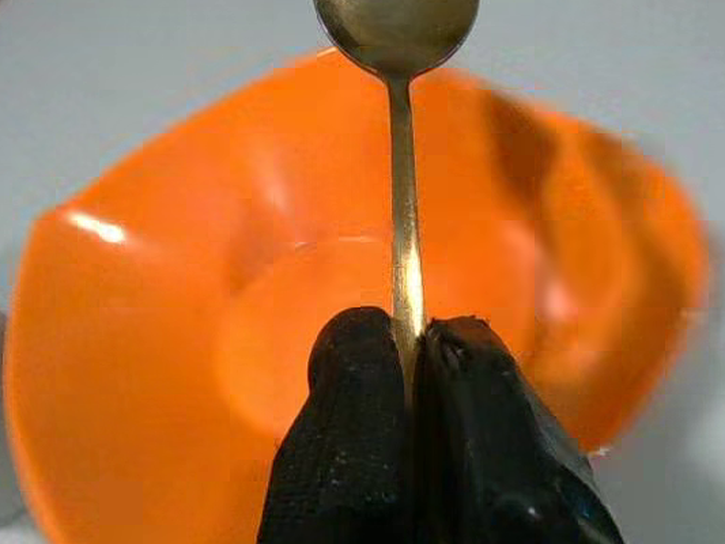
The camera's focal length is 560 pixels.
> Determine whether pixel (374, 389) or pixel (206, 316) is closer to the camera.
pixel (374, 389)
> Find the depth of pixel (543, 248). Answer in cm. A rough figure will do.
20
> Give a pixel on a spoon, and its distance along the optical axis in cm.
(396, 41), 13 cm
